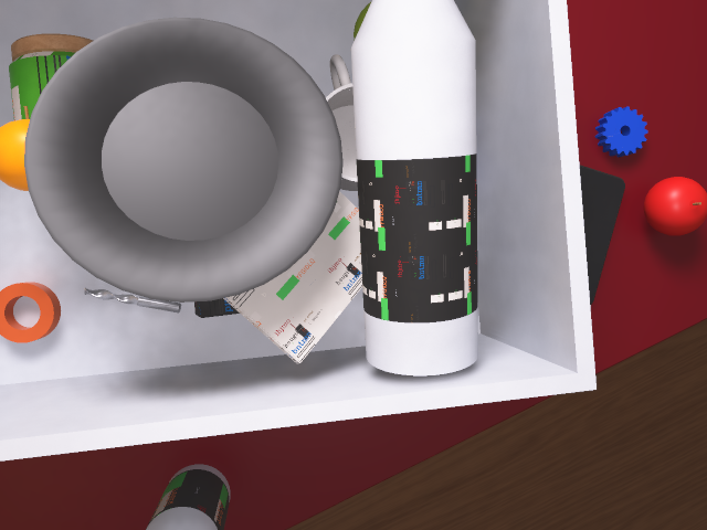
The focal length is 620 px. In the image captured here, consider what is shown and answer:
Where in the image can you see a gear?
(628, 128)

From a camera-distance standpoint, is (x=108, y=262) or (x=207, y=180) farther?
(x=207, y=180)

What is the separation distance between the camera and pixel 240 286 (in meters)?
0.426

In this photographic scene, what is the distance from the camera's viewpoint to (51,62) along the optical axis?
0.523m

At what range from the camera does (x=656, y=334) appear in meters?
0.683

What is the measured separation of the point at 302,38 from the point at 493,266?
0.298m

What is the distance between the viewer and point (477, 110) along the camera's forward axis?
60.2 centimetres

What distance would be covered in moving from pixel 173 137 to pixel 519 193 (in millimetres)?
278

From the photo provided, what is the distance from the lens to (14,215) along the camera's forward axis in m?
0.602

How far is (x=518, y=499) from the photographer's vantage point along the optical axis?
62.21 inches

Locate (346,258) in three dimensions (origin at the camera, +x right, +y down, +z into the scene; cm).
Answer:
(-0.6, -0.5, 49.9)

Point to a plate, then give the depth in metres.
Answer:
(183, 159), 0.454 metres

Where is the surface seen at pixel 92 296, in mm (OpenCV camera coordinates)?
(-256, 31, 612)

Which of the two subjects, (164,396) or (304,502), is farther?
(304,502)

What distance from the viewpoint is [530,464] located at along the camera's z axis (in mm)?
1582

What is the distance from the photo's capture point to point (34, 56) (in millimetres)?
522

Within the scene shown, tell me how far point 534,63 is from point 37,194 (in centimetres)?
36.5

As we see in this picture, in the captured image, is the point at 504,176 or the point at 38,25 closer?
the point at 504,176

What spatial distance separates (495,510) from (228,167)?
1387 millimetres
